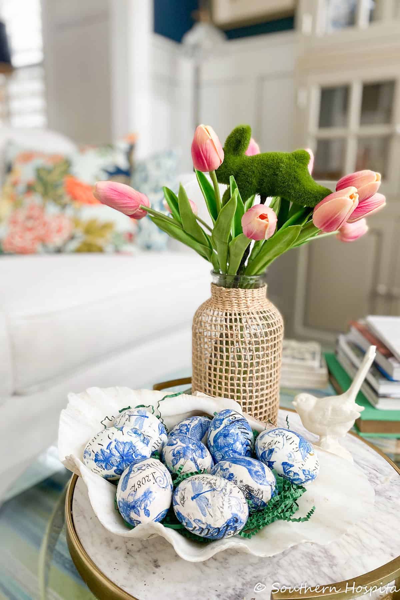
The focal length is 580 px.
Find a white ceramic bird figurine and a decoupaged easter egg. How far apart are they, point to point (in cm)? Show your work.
White ceramic bird figurine: pixel (334, 411), depth ≈ 63.7 cm
Decoupaged easter egg: pixel (210, 506), depth ≈ 48.3 cm
Gap across the image ≈ 14.9 cm
Depth gap = 63.7 − 48.3 = 15.4 cm
Straight-line distance = √(gap across the image² + depth gap²) = √(14.9² + 15.4²) = 21.4 cm
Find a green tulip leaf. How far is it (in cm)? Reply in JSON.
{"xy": [224, 230], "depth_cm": 60.8}
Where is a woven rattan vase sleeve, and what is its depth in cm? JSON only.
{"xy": [238, 350], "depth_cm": 65.2}
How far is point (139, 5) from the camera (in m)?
2.107
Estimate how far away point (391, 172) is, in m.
1.828
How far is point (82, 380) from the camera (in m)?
1.177
